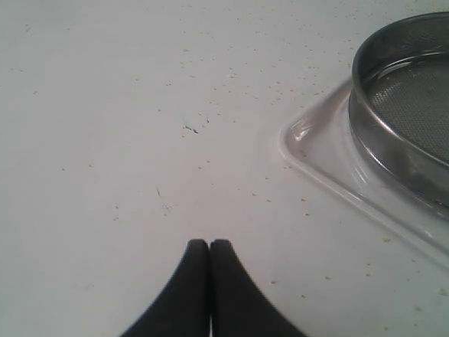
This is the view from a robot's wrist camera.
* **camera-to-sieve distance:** 32 centimeters.
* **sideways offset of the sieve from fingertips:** Right: 16 centimeters.
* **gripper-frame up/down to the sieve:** Up: 1 centimeter.
